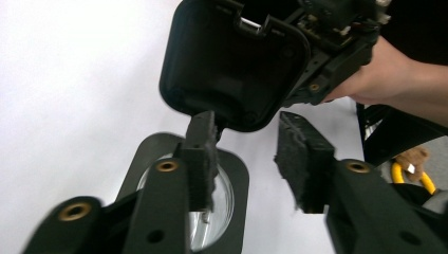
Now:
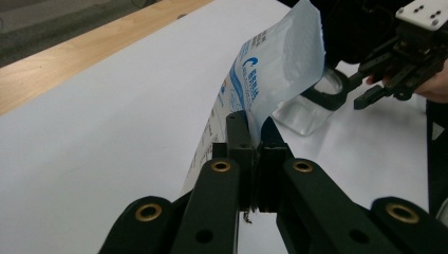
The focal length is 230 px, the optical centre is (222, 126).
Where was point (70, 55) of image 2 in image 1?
out of view
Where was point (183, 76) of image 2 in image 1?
out of view
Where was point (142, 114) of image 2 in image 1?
out of view
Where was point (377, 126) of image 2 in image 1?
hidden
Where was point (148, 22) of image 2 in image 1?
out of view
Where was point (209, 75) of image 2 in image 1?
out of view
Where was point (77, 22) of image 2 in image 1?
out of view
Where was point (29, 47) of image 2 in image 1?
out of view
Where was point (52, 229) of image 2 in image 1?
out of view
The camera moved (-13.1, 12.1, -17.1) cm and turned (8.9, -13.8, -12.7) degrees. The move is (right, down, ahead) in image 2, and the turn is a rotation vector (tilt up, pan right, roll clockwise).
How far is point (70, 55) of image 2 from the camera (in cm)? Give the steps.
Same point in image 1: out of view, so can't triangulate
Depth by eye ≈ 35.0 cm
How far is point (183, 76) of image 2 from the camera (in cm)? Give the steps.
Same point in image 1: out of view, so can't triangulate
Depth by eye ≈ 35.3 cm
